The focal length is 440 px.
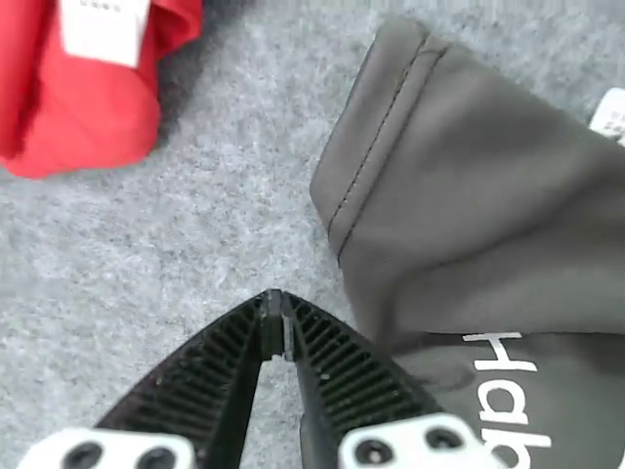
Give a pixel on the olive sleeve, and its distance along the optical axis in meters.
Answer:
(469,205), 0.136 meters

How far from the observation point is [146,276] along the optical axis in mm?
156

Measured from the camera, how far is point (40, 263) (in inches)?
6.08

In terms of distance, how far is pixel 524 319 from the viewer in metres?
0.14

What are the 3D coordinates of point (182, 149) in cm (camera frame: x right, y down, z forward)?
(-3.8, -2.6, 14.2)

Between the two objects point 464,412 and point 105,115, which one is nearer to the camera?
point 105,115

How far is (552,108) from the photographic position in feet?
0.43

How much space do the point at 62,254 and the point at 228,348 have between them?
85 mm

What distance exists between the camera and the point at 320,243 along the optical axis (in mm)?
151

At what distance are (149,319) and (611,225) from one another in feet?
0.52

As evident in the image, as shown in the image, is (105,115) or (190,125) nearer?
(105,115)

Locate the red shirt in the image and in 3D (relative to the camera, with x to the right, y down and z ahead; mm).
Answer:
[83,88], at (-57, -37, 116)

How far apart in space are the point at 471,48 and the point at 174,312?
0.13m

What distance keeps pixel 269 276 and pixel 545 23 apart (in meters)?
0.12

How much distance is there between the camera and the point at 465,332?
15.0 centimetres

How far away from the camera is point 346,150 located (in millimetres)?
132

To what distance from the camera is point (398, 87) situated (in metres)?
0.13

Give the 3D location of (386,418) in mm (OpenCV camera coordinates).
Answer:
(15, 34, 80)

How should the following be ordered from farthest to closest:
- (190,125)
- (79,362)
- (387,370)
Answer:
(79,362) → (190,125) → (387,370)
